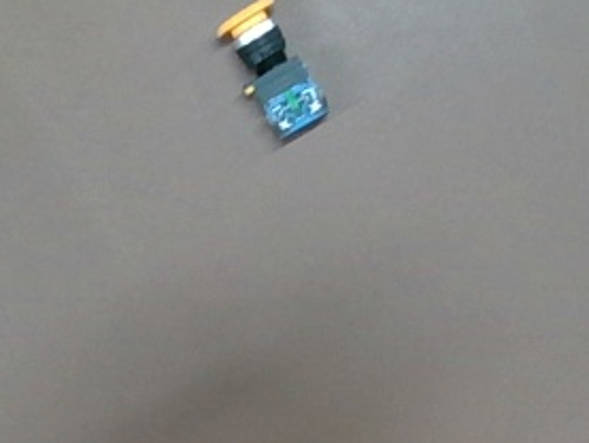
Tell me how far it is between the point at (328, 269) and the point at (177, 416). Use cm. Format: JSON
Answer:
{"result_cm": 14.5}
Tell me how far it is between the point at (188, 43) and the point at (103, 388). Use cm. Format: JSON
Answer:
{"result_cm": 23.2}
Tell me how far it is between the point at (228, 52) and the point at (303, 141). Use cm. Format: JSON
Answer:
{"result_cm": 7.1}
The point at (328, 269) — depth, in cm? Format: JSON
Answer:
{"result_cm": 54.0}
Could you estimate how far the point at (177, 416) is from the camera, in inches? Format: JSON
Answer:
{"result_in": 21.7}
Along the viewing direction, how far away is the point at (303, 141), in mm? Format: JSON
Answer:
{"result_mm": 532}
